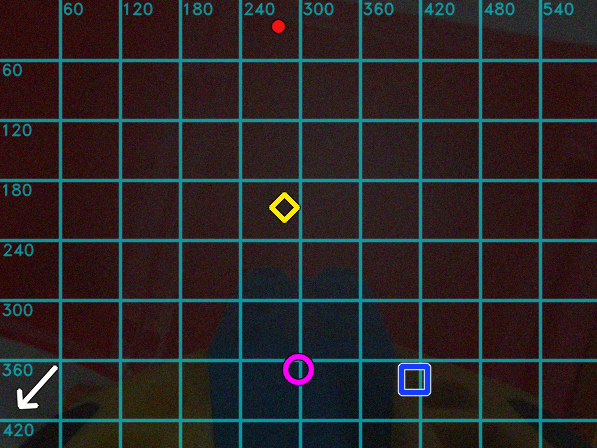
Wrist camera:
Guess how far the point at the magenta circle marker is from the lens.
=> 5.7 cm
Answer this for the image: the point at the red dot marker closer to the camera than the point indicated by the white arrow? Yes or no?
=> Yes
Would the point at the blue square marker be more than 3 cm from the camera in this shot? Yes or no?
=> Yes
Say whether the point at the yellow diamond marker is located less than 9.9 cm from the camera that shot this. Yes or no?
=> No
